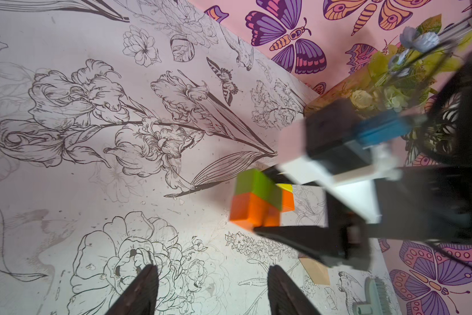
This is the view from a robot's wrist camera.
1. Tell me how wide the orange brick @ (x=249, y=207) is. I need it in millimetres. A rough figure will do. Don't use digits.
Thirty-nine millimetres.
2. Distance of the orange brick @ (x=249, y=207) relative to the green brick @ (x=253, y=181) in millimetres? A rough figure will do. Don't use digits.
Twenty-eight millimetres.
